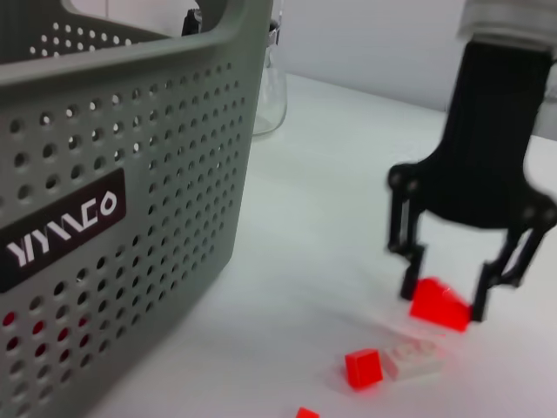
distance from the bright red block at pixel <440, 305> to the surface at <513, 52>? It comes to 144 mm.
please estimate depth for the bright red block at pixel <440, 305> 310 mm.
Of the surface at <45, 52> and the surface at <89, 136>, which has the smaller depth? The surface at <89, 136>, it seems.
